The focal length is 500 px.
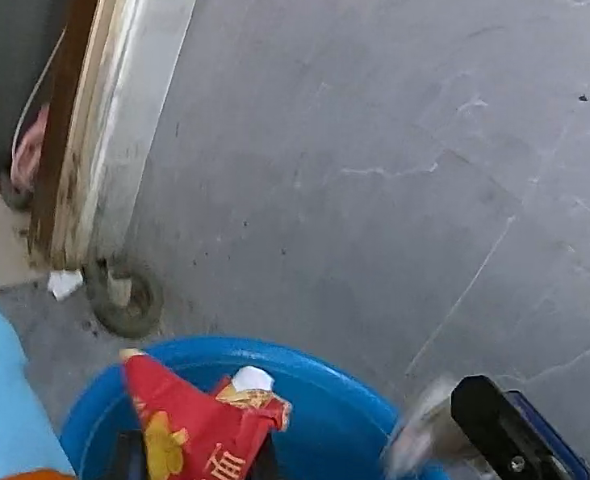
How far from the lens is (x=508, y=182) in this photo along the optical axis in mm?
517

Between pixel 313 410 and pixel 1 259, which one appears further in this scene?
pixel 1 259

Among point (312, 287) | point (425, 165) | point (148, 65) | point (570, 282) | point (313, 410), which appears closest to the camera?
point (313, 410)

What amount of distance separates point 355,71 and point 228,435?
0.587 m

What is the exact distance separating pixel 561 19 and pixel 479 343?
383mm

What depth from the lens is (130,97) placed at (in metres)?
0.799

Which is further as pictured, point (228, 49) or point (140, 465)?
point (228, 49)

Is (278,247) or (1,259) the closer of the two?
(278,247)

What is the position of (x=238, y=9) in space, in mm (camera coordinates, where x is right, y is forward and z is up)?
(-71, 713, 363)

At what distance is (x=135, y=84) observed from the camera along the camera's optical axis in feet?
2.586

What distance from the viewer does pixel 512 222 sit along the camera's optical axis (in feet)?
1.704

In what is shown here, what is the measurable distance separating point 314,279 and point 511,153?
1.078 feet

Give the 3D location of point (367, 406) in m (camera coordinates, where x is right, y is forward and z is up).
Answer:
(0.060, 0.370, -0.127)

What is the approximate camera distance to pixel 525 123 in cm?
49.4

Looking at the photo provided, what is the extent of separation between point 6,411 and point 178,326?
2.655 feet

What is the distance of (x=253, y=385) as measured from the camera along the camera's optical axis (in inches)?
4.76

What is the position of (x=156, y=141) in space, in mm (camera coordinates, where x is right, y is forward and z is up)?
(-246, 876, 185)

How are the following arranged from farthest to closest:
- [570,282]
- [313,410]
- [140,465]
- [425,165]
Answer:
[425,165] → [570,282] → [313,410] → [140,465]

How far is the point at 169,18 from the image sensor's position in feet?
2.460

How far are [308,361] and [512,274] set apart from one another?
28.6 centimetres

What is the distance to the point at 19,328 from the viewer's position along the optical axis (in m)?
0.777

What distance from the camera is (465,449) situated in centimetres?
16.0

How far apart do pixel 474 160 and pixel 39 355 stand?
0.739 metres
